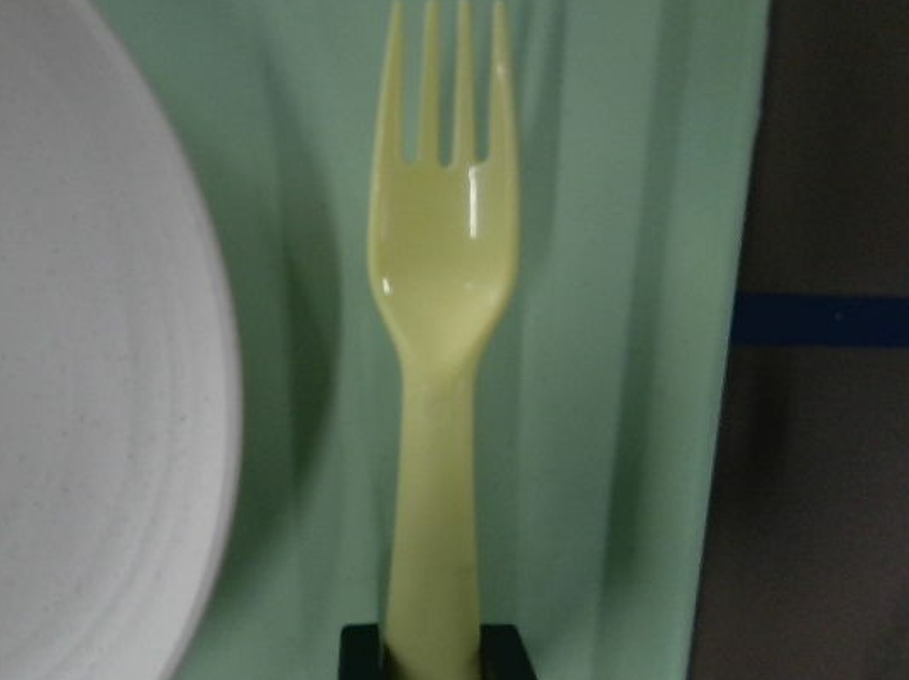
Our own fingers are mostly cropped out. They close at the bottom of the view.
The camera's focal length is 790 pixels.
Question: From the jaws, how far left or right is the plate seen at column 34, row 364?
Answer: 0.079 m to the left

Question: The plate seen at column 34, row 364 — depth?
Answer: Around 0.156 m

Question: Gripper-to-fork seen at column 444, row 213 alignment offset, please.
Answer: 0.001 m to the right, then 0.091 m up

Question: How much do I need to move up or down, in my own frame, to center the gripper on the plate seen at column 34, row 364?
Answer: 0.064 m up

